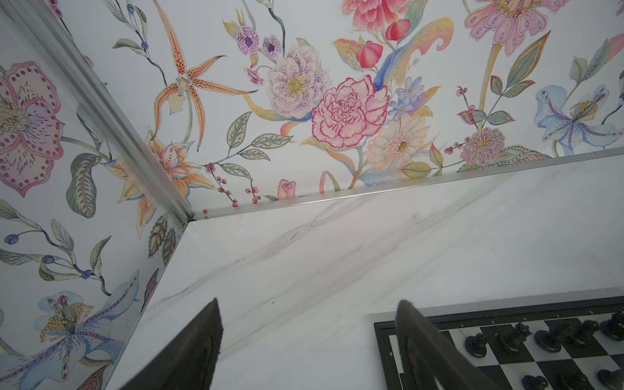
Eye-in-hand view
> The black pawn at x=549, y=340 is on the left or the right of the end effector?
right
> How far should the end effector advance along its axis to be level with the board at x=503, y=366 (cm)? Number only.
6.7
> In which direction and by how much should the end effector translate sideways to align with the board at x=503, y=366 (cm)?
21.1 to the right
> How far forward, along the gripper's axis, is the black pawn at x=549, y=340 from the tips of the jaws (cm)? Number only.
7.7
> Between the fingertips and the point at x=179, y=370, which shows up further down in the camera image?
the point at x=179, y=370
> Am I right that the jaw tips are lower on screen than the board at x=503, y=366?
no
